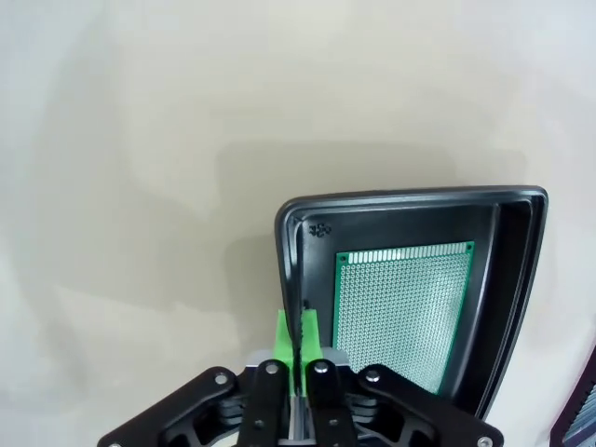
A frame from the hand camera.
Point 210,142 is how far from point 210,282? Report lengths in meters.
It's about 0.068 m.
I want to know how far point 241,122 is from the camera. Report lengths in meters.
The camera is 0.141 m from point 241,122.
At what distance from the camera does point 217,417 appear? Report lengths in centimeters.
Its depth is about 9.2 cm.
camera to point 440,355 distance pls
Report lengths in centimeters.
Approximately 17.6 cm.
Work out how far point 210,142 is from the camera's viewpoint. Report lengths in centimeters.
The camera is 14.1 cm from point 210,142.
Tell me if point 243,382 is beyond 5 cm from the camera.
Yes.
